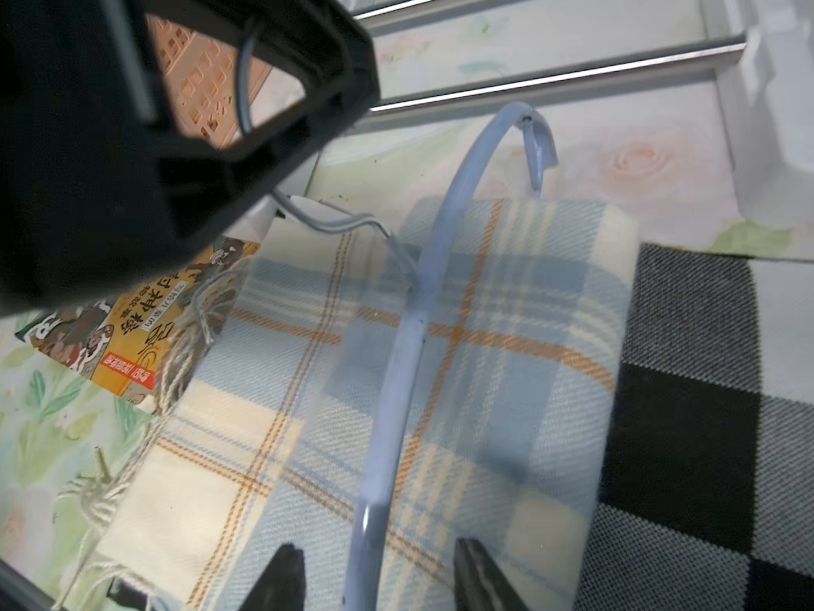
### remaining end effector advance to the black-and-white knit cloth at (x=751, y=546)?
0.056 meters

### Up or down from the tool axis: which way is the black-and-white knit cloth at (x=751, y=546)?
down

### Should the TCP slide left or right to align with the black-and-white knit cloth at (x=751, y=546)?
right

